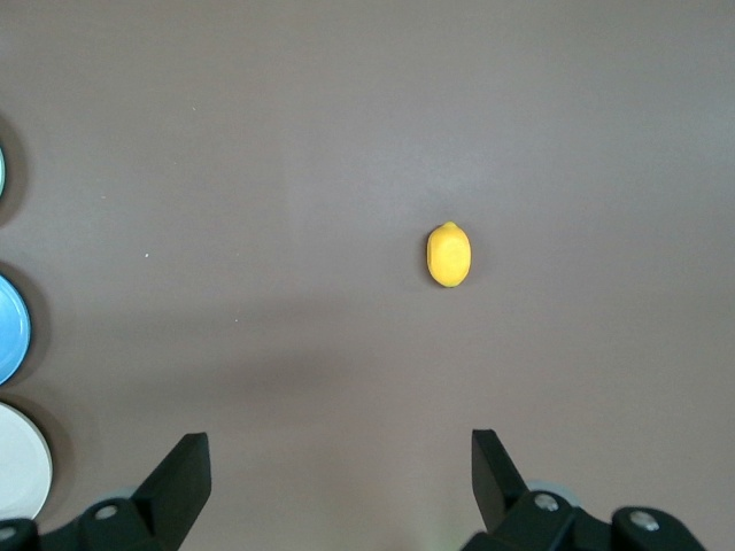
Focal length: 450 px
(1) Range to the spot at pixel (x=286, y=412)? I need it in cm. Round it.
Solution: The spot at pixel (x=286, y=412) sits about 67 cm away.
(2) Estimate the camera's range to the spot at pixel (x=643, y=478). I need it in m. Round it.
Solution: That's 0.71 m.
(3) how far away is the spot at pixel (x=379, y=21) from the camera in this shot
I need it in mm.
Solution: It's 615 mm away.
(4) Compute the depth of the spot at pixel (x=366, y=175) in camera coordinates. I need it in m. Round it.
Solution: Around 0.64 m.
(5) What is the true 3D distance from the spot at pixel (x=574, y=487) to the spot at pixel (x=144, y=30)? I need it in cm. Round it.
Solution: Straight line: 94 cm.
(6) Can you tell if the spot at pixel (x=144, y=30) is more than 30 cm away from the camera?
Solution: Yes.
